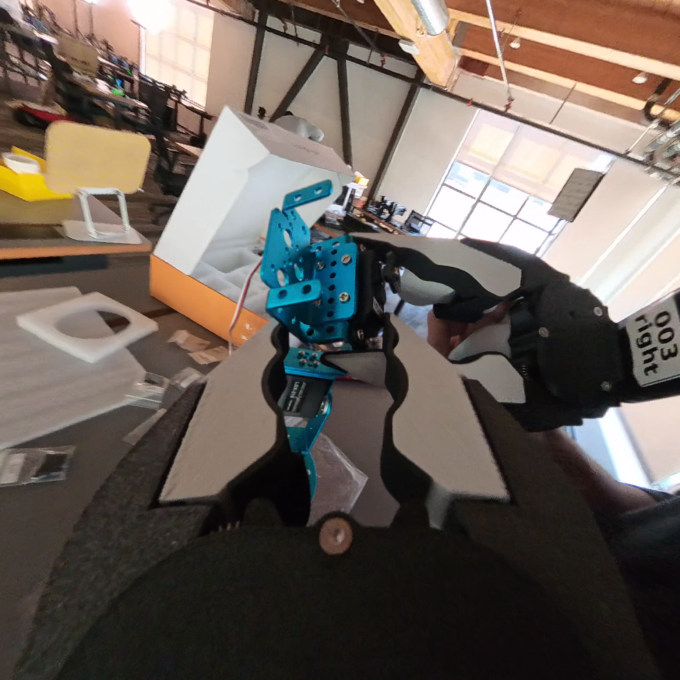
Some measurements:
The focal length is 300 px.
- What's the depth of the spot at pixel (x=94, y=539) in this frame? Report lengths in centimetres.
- 5.4 cm
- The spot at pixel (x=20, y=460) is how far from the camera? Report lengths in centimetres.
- 29.5 cm
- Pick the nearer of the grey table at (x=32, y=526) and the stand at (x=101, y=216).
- the grey table
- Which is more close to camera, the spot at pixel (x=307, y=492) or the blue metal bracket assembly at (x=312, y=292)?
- the blue metal bracket assembly at (x=312, y=292)
